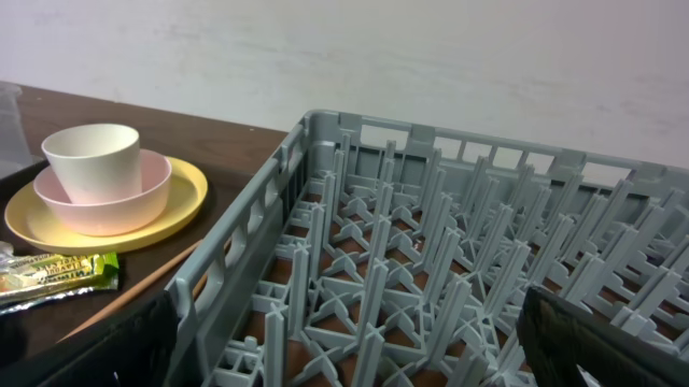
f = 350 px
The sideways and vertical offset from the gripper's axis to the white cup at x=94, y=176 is 0.219 m left and 0.043 m down.
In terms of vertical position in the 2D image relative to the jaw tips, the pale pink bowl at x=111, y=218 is further up.
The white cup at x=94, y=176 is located 0.306 m from the end effector's fingertips.
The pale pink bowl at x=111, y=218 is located 0.314 m from the end effector's fingertips.
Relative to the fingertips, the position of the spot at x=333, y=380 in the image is lower.
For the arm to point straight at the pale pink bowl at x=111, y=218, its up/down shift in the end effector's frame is 0.086 m down.
